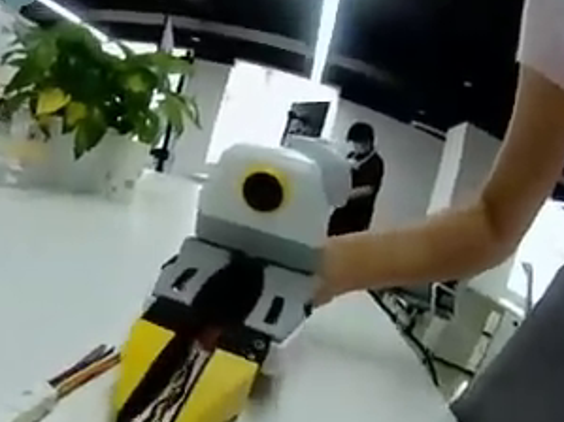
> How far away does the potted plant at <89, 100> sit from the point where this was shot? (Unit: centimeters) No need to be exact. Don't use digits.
fifty-eight centimetres
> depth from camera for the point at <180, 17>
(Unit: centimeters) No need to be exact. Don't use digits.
four hundred sixty-three centimetres
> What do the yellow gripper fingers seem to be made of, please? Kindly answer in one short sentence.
They seem to be made of plastic.
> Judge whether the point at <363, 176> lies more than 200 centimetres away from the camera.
yes
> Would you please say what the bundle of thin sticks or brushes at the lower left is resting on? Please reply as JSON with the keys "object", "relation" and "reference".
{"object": "bundle of thin sticks or brushes", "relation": "on", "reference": "white table"}
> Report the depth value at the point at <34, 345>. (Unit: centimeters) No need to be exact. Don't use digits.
sixteen centimetres
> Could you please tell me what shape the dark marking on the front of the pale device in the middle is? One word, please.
Circle
